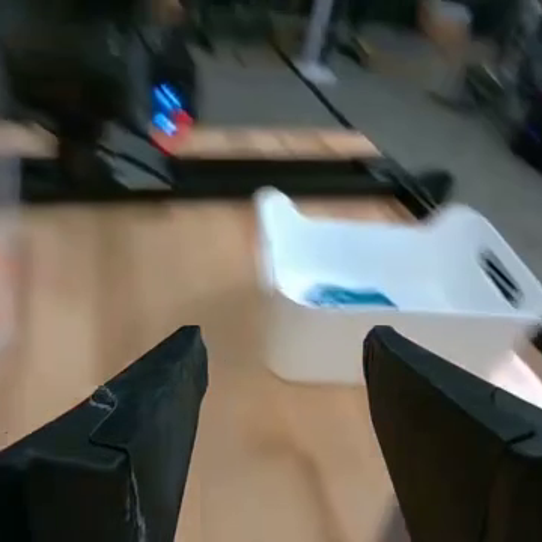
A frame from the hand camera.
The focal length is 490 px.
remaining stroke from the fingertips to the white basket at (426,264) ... 32.0 cm.
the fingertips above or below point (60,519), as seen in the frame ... Above.
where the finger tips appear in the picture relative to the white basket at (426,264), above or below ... Below.
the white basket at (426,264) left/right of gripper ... Right.
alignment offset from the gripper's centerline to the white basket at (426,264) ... Right 15.1 cm, down 9.7 cm.
